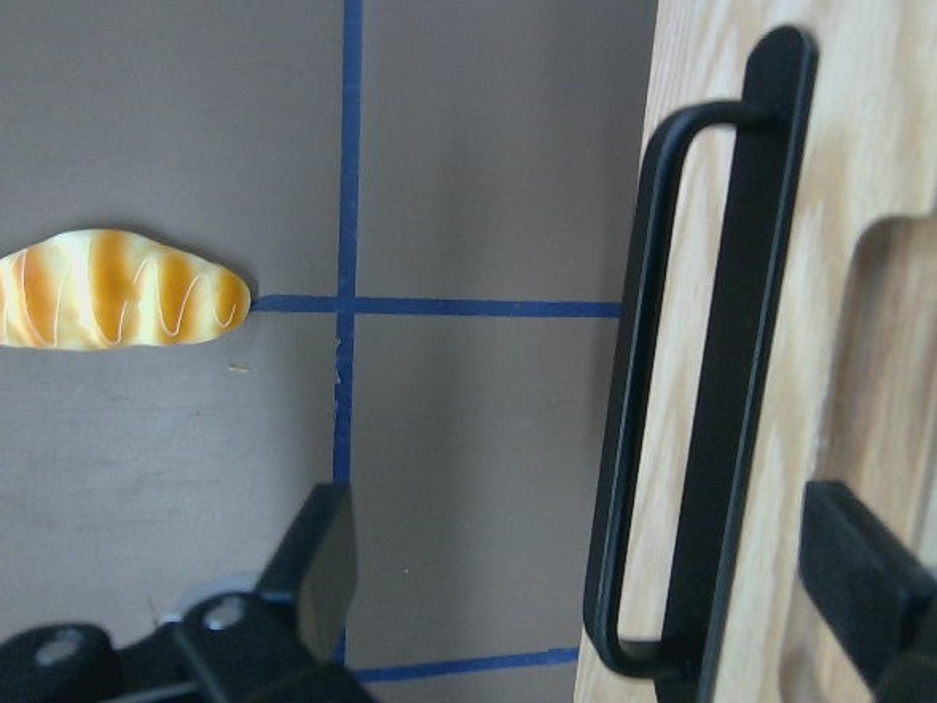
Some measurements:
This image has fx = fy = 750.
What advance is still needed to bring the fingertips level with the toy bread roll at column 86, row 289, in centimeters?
16.3 cm.
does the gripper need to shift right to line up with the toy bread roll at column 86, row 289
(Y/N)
N.
